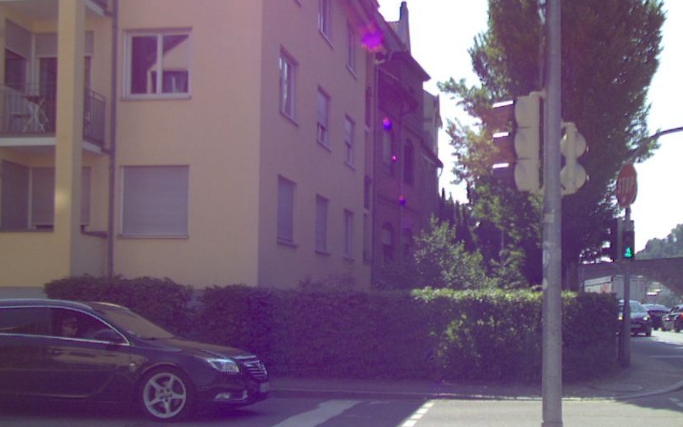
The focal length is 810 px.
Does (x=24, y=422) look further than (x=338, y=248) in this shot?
No

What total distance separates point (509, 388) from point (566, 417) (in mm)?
3368

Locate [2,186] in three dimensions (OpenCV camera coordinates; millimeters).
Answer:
(-6727, -493, 17003)

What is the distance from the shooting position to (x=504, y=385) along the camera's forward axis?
547 inches

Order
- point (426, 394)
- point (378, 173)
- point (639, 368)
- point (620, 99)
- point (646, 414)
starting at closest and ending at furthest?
point (646, 414) < point (426, 394) < point (639, 368) < point (620, 99) < point (378, 173)

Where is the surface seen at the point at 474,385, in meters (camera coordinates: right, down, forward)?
(2.34, 2.92, 13.93)

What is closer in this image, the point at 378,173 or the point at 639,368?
the point at 639,368

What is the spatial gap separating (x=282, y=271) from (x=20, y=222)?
5.48 metres

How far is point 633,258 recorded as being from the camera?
50.5 ft

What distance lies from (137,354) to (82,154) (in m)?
8.12

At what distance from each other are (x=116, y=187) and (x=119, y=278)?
6.82 feet

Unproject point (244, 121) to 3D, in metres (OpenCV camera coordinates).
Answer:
(-1.91, -1.77, 16.80)

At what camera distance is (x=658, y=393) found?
12921 millimetres

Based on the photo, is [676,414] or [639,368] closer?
[676,414]

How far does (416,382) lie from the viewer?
14.3 metres

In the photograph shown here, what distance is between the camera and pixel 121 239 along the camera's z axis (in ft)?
55.9

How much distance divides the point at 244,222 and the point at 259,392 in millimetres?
6787

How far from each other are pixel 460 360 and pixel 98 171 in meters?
8.50

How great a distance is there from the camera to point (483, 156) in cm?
2542

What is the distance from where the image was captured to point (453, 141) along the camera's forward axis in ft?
83.7

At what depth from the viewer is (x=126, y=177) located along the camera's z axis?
681 inches

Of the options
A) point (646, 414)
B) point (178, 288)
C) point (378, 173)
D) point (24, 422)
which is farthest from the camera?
point (378, 173)

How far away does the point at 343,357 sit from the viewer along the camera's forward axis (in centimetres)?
1441
